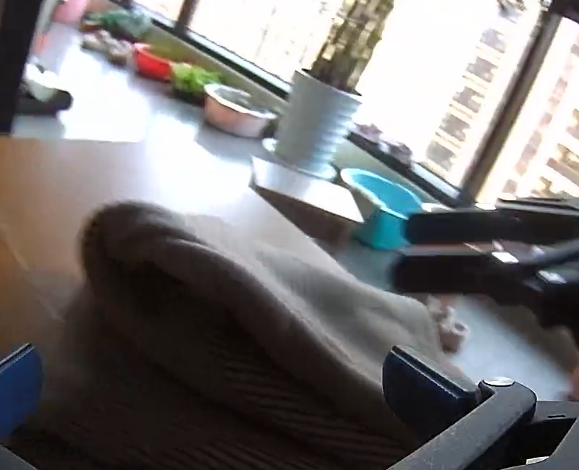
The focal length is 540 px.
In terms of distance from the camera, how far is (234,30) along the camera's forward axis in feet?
9.281

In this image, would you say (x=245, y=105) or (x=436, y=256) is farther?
(x=245, y=105)

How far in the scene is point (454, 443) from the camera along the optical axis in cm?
7.8

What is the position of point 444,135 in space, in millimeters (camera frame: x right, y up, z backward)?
(643, 401, -2145)

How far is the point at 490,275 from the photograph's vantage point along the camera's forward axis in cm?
19.3

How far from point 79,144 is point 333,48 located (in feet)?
5.728

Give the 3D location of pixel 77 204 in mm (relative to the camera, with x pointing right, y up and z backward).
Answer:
(-155, 22, -376)

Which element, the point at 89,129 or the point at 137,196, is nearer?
the point at 137,196

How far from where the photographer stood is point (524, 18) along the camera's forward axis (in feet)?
6.039

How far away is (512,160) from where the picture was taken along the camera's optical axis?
6.609ft

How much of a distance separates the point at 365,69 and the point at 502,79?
55.3 centimetres

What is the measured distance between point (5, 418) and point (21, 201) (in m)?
0.284

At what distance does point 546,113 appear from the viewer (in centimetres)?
190.3

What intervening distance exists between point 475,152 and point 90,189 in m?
1.915

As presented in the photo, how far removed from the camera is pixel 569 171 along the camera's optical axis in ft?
6.172

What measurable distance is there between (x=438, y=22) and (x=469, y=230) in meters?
2.024

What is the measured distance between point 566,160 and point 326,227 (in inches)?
41.98

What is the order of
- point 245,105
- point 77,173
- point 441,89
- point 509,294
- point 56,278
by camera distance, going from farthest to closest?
point 245,105, point 441,89, point 77,173, point 56,278, point 509,294

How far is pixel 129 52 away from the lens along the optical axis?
2798mm

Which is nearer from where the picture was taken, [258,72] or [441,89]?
[441,89]

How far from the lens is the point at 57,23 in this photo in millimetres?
3041

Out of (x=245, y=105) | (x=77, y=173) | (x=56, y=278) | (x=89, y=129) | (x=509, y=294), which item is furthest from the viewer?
(x=245, y=105)

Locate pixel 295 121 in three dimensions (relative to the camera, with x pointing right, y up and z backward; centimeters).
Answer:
(2.8, 43.3, -203.8)
